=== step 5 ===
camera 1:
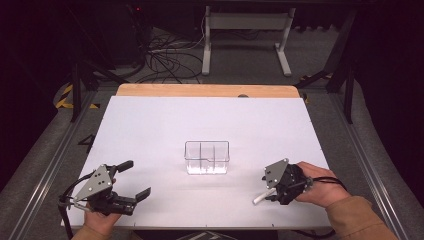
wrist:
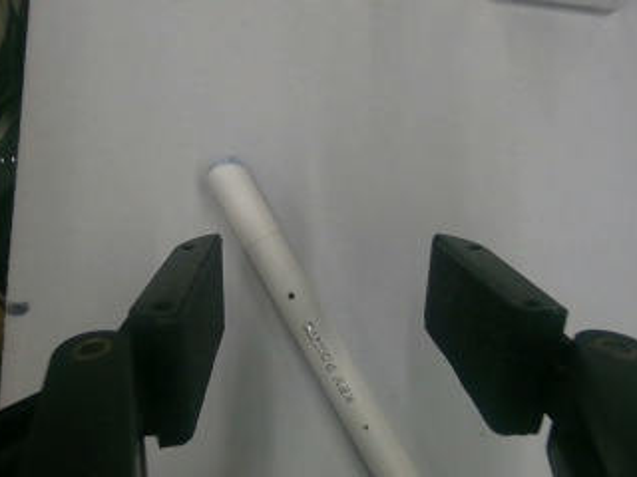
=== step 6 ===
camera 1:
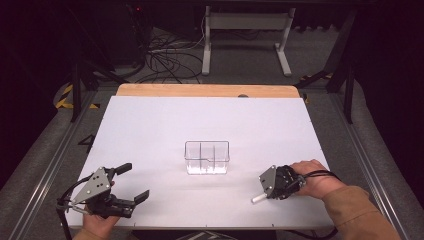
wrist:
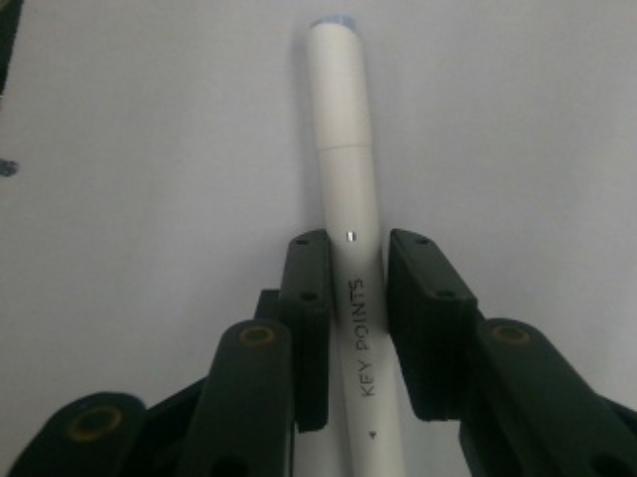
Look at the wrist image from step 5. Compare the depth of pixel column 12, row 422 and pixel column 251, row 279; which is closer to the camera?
Pixel column 12, row 422
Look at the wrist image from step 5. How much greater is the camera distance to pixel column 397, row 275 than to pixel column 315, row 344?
20 millimetres
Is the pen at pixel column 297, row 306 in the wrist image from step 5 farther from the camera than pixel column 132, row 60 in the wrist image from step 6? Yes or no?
Yes
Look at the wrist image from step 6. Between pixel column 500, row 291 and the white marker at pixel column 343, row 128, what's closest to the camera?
The white marker at pixel column 343, row 128
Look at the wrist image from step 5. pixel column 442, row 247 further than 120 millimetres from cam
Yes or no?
No
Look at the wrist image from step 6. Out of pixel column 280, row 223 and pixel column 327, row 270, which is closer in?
Pixel column 327, row 270
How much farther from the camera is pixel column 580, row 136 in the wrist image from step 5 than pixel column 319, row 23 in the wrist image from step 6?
93 millimetres
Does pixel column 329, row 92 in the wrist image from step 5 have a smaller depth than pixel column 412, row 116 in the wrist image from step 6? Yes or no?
No
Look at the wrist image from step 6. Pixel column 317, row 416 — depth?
71 millimetres
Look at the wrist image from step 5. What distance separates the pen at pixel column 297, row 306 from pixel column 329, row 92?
76 millimetres
